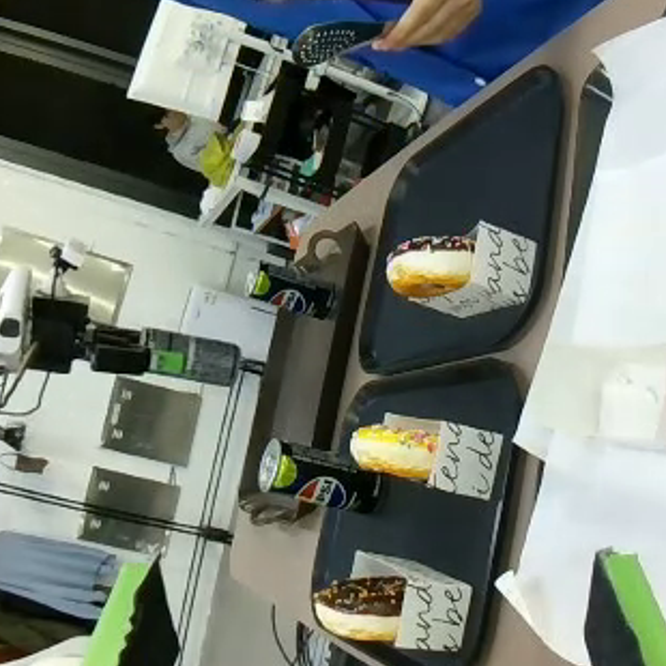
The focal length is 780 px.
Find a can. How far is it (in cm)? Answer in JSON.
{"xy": [295, 469], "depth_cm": 73.2}
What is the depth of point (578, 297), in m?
0.505
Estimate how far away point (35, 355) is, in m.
0.789
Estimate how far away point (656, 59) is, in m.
0.479
